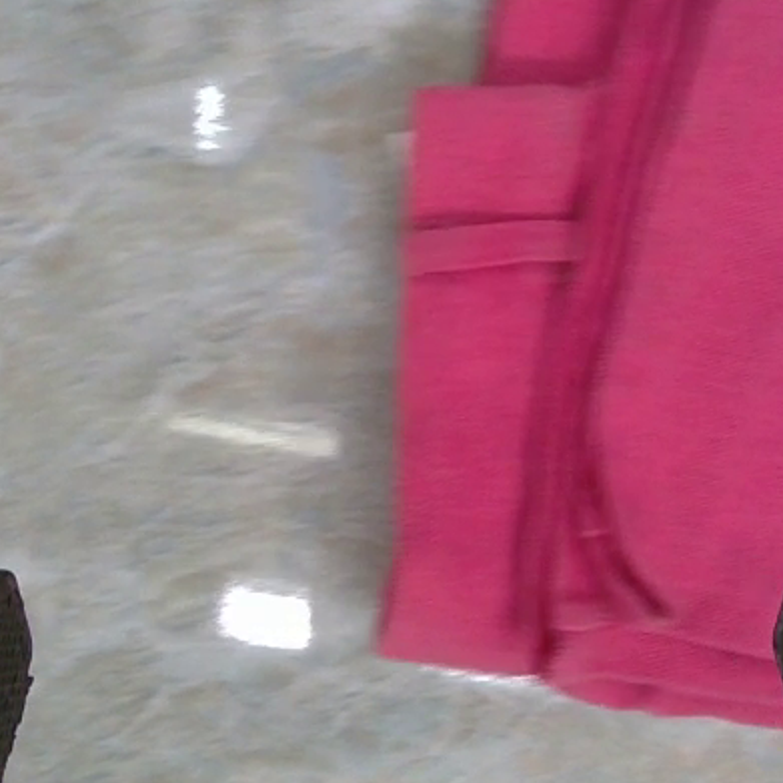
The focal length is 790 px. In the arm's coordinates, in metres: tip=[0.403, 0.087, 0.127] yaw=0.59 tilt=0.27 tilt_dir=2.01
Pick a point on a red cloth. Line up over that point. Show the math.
Red cloth: at (719, 335)
Going straight down, the gripper lands at: (384, 375)
Gap right in the picture ≈ 0.081 m
Gap up in the picture ≈ 0.015 m
Picture right, in the arm's axes = (cos(yaw), sin(yaw)) = (cos(0.59), sin(0.59)) = (0.831, 0.556)
Picture up, in the arm's axes = (-sin(yaw), cos(yaw)) = (-0.556, 0.831)
Move = gap right × picture right + gap up × picture up = 0.081 × (0.831, 0.556) + 0.015 × (-0.556, 0.831) = (0.059, 0.058) m
New position = tip + move = (0.403, 0.087) + (0.059, 0.058) = (0.462, 0.145) m
Length of the move = √(0.059² + 0.058²) = 0.083 m
Lined up already (within 0.02 m)? 0.083 ≥ 0.02, so no
